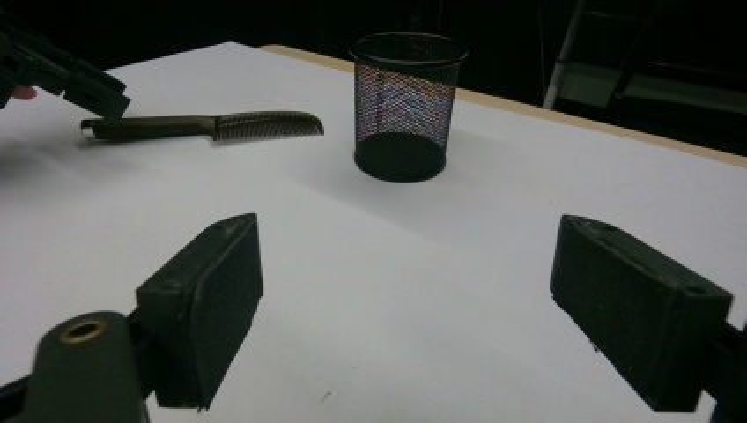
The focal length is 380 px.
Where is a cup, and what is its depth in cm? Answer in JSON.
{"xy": [407, 62], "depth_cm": 25.7}
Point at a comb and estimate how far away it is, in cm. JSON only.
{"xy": [258, 126], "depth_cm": 37.3}
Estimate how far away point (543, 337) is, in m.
0.203
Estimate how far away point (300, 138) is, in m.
0.376
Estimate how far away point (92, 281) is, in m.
0.225
